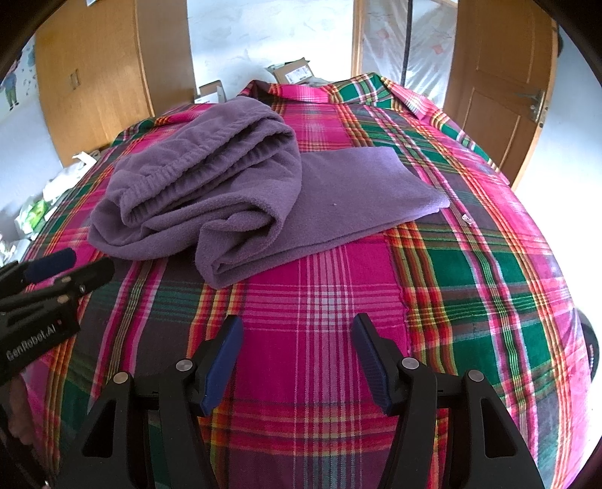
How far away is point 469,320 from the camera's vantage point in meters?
0.120

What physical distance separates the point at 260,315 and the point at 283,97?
44.5 centimetres

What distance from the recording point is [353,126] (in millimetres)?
315

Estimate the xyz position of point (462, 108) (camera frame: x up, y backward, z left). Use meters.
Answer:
(1.025, -1.035, -1.106)

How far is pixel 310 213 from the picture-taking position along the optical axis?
169mm

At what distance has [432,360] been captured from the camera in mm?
107

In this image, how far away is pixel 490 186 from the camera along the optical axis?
0.759ft

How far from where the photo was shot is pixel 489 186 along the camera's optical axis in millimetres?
232

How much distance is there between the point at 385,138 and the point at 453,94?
5.419ft

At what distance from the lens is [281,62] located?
3.224 ft

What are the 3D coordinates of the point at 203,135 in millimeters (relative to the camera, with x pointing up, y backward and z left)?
(100, -157, 78)

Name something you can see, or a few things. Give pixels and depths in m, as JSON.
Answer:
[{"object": "purple garment", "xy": [241, 196], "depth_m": 0.118}]

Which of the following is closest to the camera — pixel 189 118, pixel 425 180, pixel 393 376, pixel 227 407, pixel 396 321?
pixel 393 376

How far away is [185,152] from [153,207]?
0.050 m

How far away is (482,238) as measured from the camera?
16.7cm

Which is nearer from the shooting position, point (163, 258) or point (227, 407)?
point (227, 407)

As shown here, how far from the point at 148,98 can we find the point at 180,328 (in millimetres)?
1070

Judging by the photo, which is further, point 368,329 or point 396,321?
point 396,321
